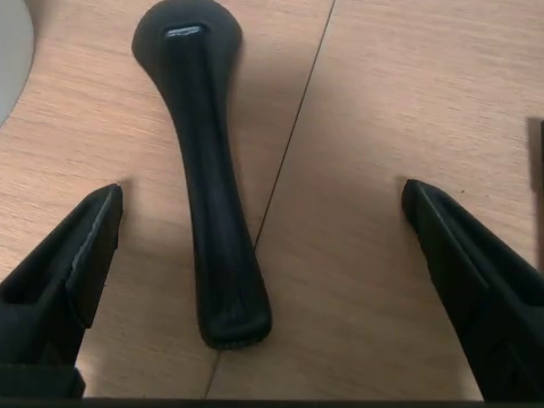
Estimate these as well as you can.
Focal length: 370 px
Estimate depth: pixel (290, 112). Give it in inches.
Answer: 6.0 in
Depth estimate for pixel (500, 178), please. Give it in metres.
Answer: 0.148 m
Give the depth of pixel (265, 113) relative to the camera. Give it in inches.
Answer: 6.0 in
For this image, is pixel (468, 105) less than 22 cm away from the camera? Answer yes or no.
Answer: yes
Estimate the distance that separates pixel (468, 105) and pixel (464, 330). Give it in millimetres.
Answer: 99 mm
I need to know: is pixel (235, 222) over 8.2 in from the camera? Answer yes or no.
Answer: no
